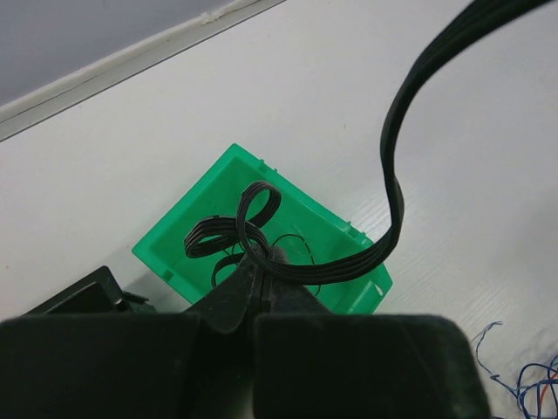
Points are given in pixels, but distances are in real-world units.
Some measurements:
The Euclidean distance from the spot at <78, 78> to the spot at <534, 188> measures 53.4 cm.
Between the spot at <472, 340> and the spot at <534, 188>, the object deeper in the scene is the spot at <534, 188>.
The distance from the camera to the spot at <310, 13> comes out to 44.0 cm.
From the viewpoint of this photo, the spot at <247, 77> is 40.3 cm away.
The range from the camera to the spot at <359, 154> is 37.6 cm.
